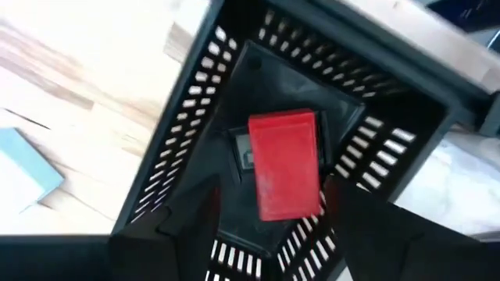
How much do the fingers need to go left or right to get in line with the red rectangular block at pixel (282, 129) in centimeters? Just the number. Positive means right.
+0.6
Report the distance the red rectangular block lies ahead of the fingertips along the gripper's heading. Measure in centimeters. Just the number.
3.2
Measure how far the red rectangular block sits above or below the gripper's centerline in the wrist view. Measure in centimeters. Just the number. Use signs: + is down.
-1.5
